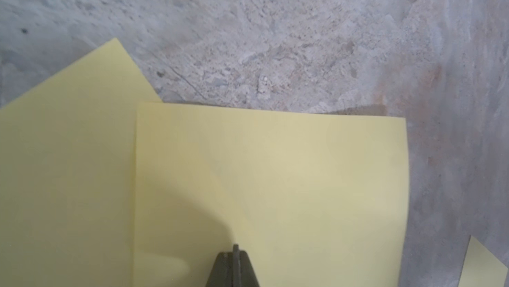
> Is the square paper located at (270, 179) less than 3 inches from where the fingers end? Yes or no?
yes
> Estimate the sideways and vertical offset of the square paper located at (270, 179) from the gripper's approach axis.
right by 0.6 inches, up by 1.0 inches
